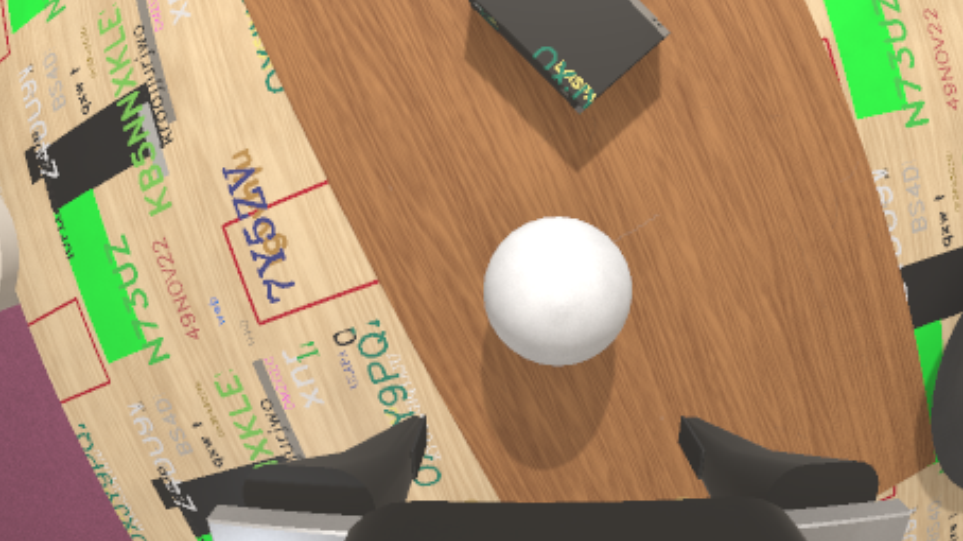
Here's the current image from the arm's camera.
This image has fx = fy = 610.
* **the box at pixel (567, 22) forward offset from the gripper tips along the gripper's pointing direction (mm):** 132
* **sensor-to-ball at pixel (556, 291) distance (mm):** 238
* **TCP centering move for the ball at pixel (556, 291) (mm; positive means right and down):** [6, -17]
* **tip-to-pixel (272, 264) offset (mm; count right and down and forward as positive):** [-140, -20, 159]
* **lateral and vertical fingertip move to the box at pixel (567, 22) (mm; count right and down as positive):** [13, -133]
